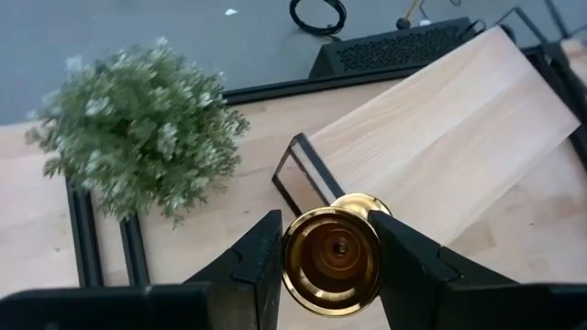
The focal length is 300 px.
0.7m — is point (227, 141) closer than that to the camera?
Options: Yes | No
Yes
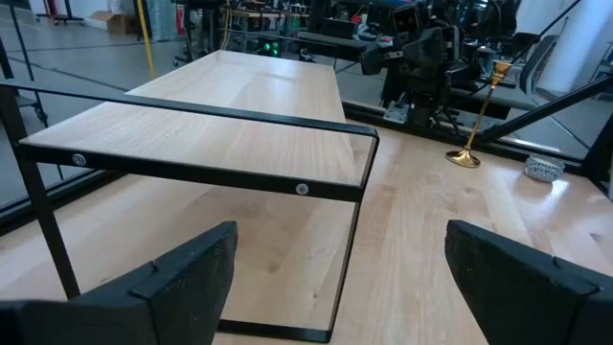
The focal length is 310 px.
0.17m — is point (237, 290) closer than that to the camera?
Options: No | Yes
No
